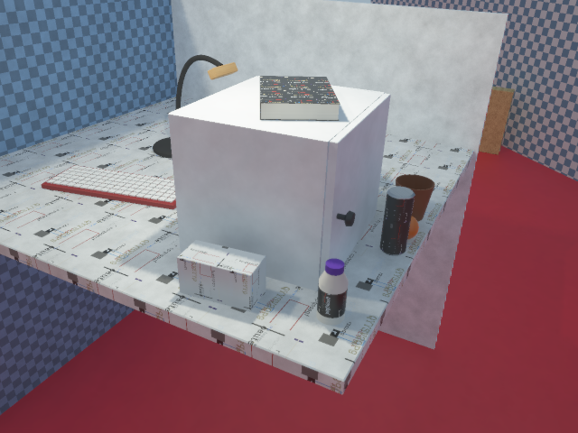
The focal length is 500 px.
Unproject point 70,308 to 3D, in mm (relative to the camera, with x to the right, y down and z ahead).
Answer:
(-782, 332, 1795)

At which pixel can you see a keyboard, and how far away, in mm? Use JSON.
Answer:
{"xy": [115, 186], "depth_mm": 1224}

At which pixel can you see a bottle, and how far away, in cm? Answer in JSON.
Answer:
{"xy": [332, 293], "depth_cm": 79.0}

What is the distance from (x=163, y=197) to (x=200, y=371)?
0.889 meters

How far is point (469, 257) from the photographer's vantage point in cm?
256.2

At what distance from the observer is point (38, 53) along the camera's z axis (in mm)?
1441

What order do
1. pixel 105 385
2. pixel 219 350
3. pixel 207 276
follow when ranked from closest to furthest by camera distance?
pixel 207 276
pixel 105 385
pixel 219 350

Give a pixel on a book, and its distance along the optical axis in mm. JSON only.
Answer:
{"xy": [297, 98], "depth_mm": 868}

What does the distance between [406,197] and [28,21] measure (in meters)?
1.162

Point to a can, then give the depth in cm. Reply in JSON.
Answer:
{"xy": [396, 220], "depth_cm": 97.0}

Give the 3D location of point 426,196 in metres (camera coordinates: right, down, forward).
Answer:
(0.304, -0.045, 1.106)

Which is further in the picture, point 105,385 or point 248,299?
point 105,385

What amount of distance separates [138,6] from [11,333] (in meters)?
1.166

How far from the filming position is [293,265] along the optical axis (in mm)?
897

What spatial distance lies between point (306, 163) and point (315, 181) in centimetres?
3.3

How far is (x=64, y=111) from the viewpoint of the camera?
1568 millimetres

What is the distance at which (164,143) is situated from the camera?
1491mm

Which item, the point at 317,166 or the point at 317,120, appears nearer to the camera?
the point at 317,166

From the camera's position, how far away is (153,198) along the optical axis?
3.844ft

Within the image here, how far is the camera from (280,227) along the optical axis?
87.3 centimetres

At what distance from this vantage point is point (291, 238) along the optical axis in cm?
87.4
